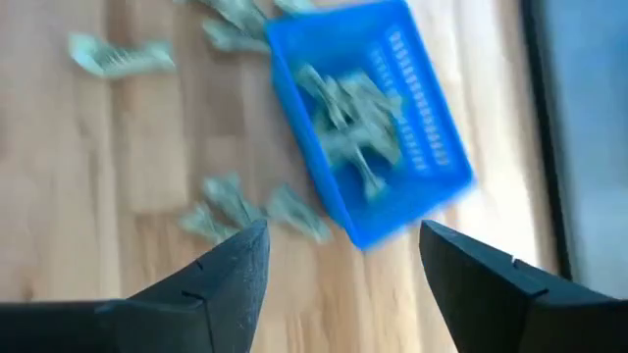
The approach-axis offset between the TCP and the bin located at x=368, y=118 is 15 centimetres.
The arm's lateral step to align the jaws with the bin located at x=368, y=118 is 3 centimetres to the right.
